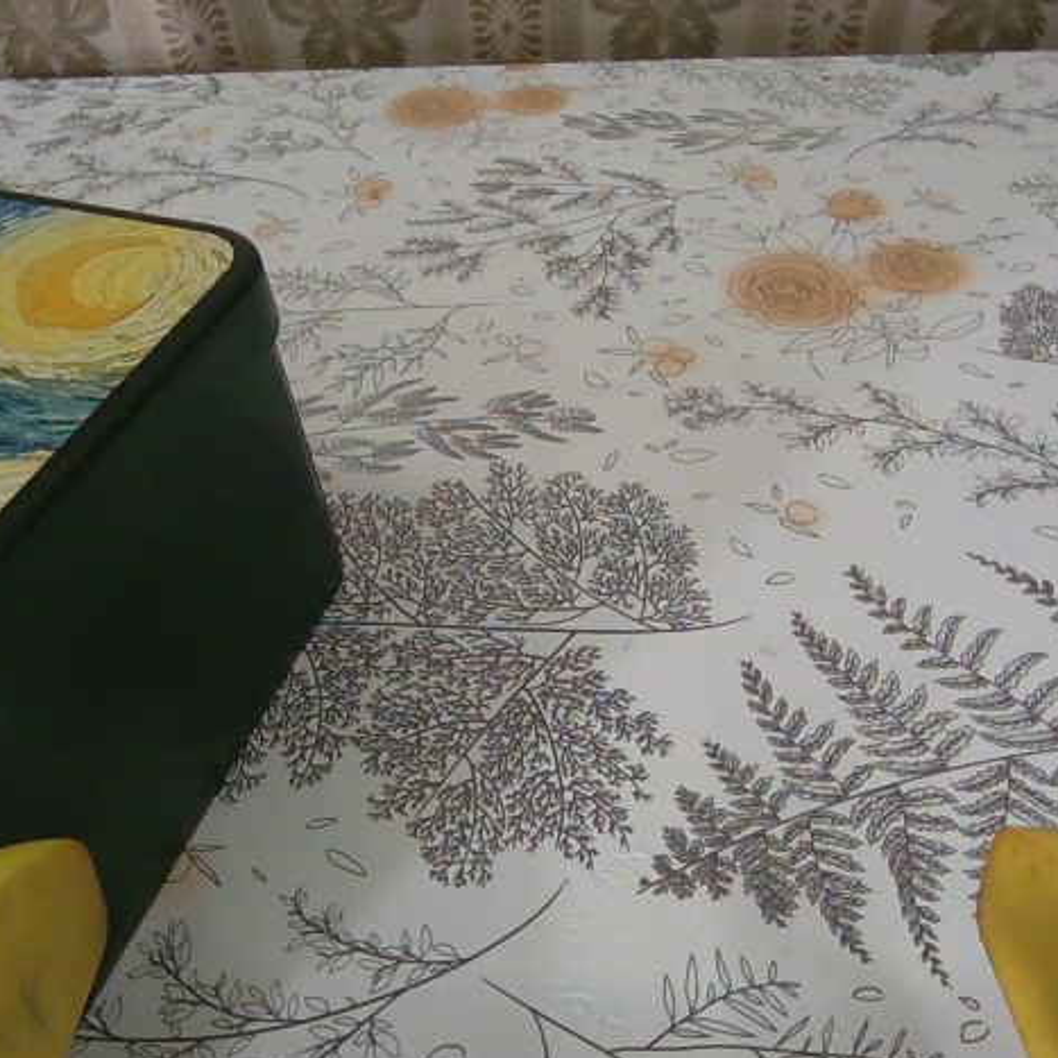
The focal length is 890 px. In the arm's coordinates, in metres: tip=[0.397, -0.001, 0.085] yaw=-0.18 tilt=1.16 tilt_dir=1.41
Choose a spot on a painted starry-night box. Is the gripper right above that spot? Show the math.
Painted starry-night box: pixel (66, 549)
Where the gripper would land: (557, 1039)
Offset right in the image ~ -0.063 m
Offset up in the image ~ 0.044 m
Image right, in the arm's axes = (cos(yaw), sin(yaw)) = (cos(-0.18), sin(-0.18)) = (0.984, -0.179)
Image up, in the arm's axes = (-sin(yaw), cos(yaw)) = (0.179, 0.984)
Move = offset right * image right + offset up * image up = -0.063 * (0.984, -0.179) + 0.044 * (0.179, 0.984) = (-0.054, 0.055) m
Target = tip + move = (0.397, -0.001) + (-0.054, 0.055) = (0.343, 0.054) m
Length of the move = sqrt((-0.054)**2 + 0.055**2) = 0.077 m
Lined up (within 0.02 m)? 0.077 >= 0.02, so no
